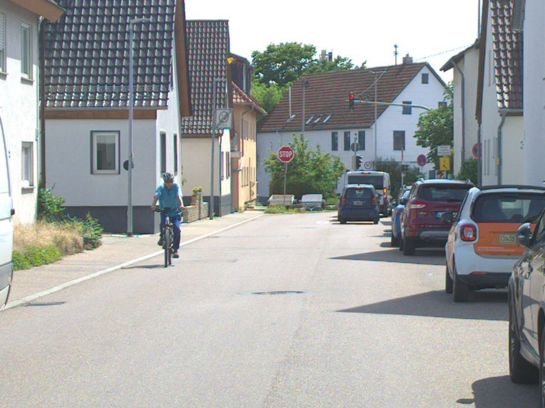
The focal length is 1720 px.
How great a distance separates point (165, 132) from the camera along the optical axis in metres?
53.5

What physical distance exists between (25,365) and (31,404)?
2.86 meters

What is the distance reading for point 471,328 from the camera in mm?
18474

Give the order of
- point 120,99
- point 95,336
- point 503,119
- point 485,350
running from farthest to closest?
1. point 503,119
2. point 120,99
3. point 95,336
4. point 485,350

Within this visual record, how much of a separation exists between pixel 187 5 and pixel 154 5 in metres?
1.07

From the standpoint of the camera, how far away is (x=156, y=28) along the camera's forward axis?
182ft

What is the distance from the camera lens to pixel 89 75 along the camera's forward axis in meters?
54.2

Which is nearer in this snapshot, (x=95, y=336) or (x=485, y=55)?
(x=95, y=336)

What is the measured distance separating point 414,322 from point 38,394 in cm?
699

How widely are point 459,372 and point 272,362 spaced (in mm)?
1704

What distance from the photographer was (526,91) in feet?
172

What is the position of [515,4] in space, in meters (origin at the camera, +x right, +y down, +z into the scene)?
(7.66, -6.27, 54.31)

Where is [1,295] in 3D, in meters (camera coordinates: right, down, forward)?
(-2.32, 0.78, 14.82)

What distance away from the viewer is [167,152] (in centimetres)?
5355

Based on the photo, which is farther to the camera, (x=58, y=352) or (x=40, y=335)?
(x=40, y=335)

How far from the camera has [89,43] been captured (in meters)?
54.9

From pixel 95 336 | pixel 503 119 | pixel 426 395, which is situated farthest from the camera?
pixel 503 119

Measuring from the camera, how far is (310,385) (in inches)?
516

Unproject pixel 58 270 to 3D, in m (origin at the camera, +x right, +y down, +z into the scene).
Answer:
(-3.72, 1.15, 30.08)

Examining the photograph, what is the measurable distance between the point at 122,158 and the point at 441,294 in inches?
1223

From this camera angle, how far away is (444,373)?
14.0 m

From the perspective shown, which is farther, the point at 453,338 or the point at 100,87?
the point at 100,87

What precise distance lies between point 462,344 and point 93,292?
9.72 metres
